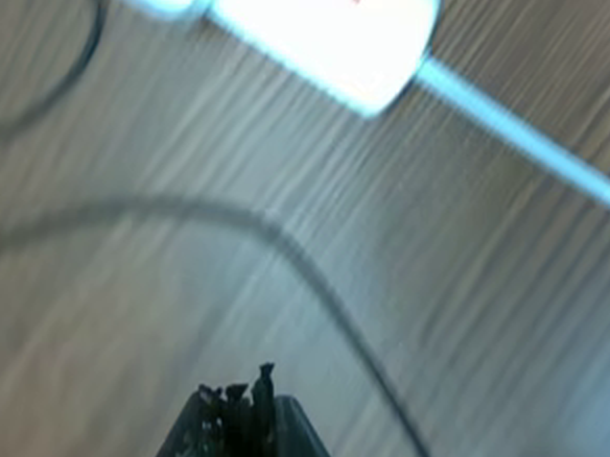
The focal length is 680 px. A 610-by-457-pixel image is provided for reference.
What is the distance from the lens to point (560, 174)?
13.59 inches

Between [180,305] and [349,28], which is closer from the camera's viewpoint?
[349,28]

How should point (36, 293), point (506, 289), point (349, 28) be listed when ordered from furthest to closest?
point (36, 293)
point (506, 289)
point (349, 28)

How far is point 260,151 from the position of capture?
359mm

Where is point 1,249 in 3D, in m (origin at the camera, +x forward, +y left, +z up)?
(0.378, 0.174, -0.012)

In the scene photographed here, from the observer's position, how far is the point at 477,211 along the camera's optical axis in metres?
0.351

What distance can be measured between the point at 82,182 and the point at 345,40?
0.164 meters

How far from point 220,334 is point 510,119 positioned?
0.617 ft

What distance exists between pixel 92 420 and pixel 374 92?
0.777 ft

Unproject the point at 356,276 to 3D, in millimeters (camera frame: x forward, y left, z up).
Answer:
(359, -26, -24)

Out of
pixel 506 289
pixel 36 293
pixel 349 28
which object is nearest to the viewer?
pixel 349 28

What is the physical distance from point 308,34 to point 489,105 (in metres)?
0.099

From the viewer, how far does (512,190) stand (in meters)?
0.348

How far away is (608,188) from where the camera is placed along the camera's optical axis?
343mm

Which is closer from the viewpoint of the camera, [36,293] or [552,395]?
[552,395]

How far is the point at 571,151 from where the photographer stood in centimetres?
34.4

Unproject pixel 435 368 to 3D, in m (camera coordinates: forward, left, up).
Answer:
(0.359, -0.066, -0.071)

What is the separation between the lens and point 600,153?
13.49 inches

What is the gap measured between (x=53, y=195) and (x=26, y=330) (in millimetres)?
79

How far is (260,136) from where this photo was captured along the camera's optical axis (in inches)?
14.11

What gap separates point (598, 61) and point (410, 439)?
0.213 m

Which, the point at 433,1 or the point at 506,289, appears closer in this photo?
the point at 433,1

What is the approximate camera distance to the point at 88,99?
366 millimetres
